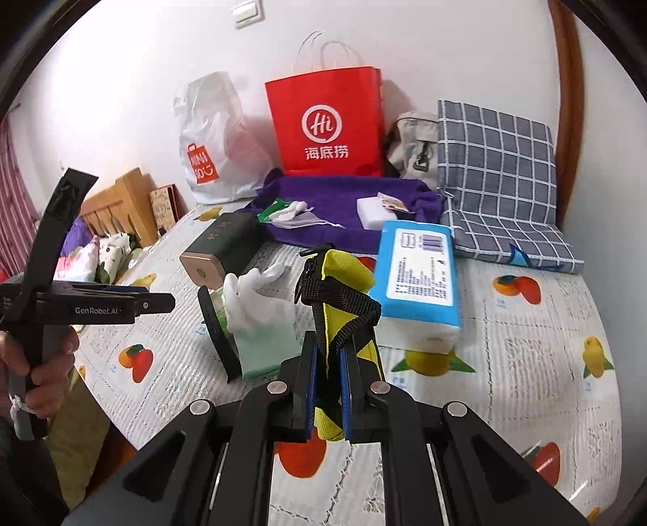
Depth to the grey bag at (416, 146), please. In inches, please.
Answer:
About 17.3in
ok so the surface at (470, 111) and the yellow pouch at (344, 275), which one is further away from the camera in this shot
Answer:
The surface at (470, 111)
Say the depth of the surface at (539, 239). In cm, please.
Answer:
About 30.6cm
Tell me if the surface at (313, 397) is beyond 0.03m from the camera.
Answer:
Yes
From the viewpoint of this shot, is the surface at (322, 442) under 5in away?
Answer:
No
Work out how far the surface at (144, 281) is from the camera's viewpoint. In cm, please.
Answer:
About 39.1cm
